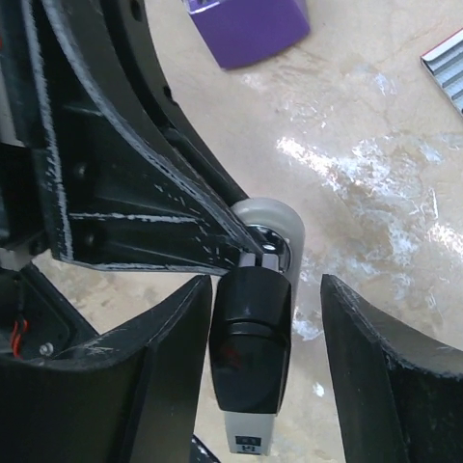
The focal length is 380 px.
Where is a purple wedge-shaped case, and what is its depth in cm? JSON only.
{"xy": [244, 33], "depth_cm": 32.5}
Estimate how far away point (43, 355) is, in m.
0.403
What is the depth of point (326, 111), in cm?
32.6
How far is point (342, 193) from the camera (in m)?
0.313
